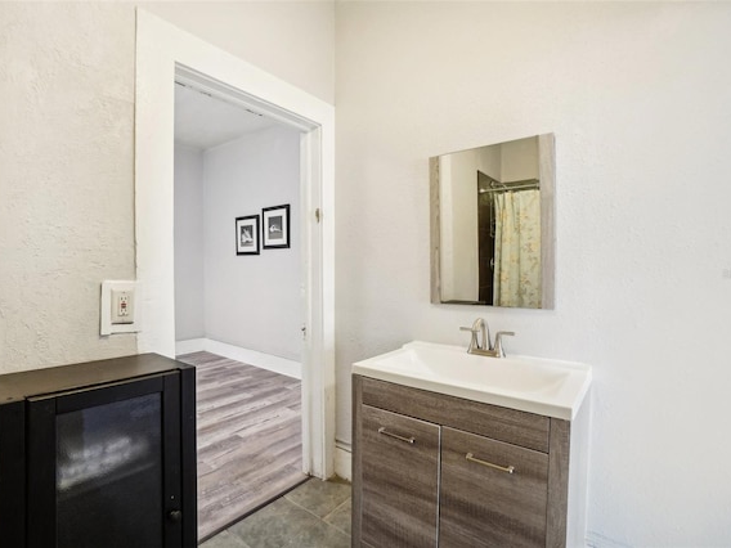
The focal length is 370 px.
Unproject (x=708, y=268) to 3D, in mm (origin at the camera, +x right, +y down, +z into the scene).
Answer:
(1103, -19, 1222)

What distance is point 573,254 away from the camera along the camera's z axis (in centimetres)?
145

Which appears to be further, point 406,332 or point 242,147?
point 242,147

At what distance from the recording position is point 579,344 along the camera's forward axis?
145 centimetres

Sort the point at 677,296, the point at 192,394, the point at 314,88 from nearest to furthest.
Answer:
the point at 192,394
the point at 677,296
the point at 314,88

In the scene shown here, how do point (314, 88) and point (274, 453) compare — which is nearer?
point (314, 88)

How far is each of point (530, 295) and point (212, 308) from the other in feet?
14.5

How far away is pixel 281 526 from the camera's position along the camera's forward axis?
1.71 meters

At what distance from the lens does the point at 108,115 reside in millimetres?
1219

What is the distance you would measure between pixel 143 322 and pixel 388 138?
1.42 meters

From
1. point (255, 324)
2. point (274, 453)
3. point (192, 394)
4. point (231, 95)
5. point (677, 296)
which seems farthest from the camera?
point (255, 324)

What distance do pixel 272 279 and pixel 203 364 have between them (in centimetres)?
140

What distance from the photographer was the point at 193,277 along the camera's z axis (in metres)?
4.98

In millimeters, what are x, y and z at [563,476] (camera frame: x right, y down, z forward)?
(548, 564, 1045)

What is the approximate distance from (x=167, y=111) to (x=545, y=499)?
179 cm

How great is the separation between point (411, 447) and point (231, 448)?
1.63m

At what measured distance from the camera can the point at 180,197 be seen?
15.9 ft

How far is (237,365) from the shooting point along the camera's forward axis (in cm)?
443

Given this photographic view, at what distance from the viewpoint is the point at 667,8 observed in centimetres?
127

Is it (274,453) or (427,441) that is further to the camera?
(274,453)

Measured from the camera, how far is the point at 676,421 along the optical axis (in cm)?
128

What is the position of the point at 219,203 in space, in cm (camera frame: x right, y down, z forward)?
(-194, -93, 486)

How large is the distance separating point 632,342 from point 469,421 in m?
0.67
